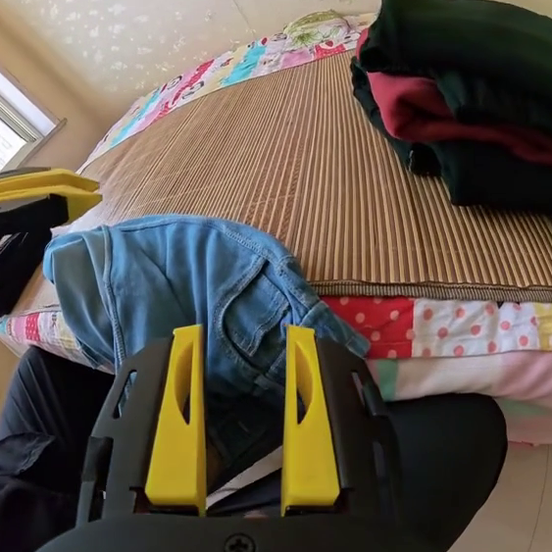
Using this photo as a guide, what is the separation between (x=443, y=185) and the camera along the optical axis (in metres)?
0.248

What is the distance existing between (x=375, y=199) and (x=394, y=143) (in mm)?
84

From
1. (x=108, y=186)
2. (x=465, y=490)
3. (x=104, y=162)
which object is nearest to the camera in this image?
(x=465, y=490)

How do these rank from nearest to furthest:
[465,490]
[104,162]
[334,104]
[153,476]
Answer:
[153,476] < [465,490] < [334,104] < [104,162]

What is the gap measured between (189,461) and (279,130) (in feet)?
1.491

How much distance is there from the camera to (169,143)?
59.9 centimetres

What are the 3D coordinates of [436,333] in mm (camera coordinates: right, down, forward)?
(114, 35, 174)

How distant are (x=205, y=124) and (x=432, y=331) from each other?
2.032ft

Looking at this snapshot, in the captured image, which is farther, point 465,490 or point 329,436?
point 465,490

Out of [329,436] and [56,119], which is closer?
[329,436]

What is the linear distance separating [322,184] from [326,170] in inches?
1.08

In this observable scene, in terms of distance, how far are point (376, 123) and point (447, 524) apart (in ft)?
1.331

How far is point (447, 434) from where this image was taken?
0.147 m

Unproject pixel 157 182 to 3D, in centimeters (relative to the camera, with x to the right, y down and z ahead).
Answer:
(-21.6, -18.4, 48.3)

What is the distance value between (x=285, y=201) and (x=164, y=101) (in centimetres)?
105.7

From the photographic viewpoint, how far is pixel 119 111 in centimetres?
140.8

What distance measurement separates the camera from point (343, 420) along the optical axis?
0.072m

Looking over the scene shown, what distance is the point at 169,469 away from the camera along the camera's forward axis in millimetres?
53

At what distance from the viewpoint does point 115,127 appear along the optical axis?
45.96 inches

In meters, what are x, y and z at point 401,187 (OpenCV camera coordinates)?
(0.123, -0.090, 0.257)

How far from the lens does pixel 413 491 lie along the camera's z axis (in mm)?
133

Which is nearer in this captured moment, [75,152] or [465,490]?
[465,490]

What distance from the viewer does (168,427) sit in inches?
2.52
